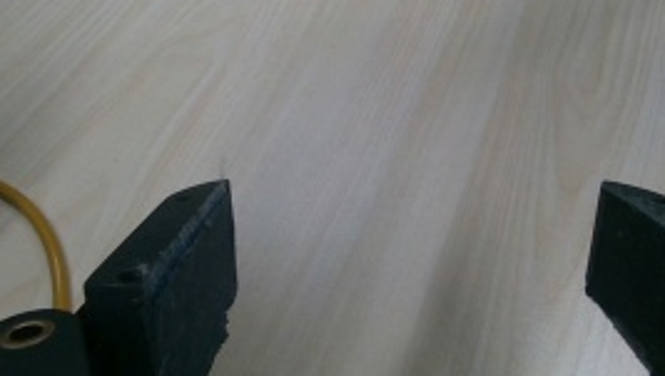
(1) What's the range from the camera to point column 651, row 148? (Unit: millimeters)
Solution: 202
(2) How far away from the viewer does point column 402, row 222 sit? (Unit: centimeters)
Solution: 19.6
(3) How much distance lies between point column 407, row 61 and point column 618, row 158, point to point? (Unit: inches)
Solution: 3.8
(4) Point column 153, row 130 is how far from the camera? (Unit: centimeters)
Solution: 23.0
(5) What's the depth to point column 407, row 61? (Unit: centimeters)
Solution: 23.7
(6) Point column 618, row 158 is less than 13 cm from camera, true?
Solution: no
